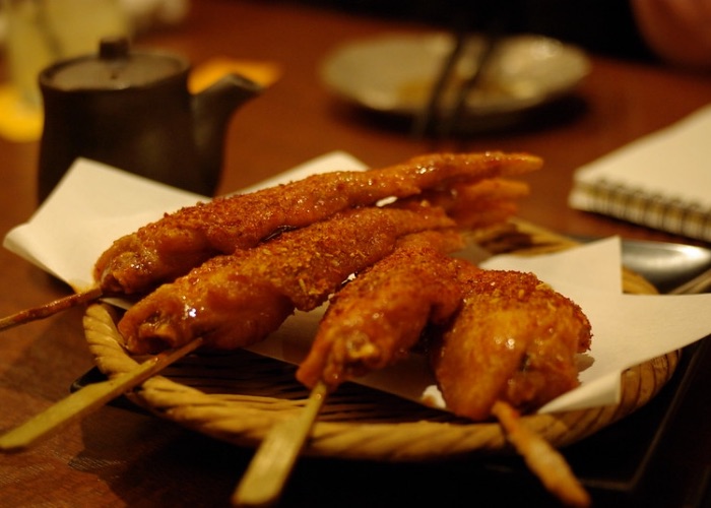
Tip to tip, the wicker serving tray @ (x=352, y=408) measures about 20.4 centimetres.
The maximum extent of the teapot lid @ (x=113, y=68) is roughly 7.1 centimetres.
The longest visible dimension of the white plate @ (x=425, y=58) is 18.6 centimetres.
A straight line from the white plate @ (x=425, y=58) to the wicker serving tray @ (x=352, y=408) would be 46.2 centimetres long.
